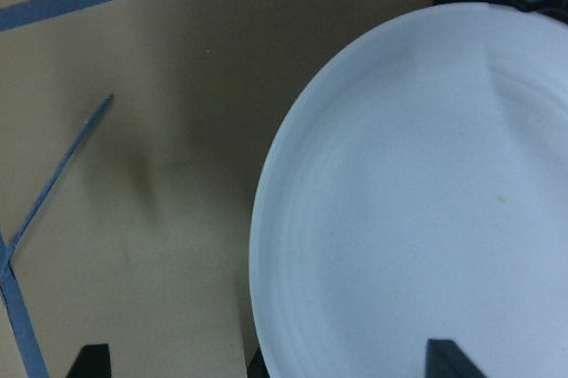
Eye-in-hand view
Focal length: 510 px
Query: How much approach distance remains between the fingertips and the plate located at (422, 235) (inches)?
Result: 2.3
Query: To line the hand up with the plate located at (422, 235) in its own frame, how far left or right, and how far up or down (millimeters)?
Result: right by 72; up by 24
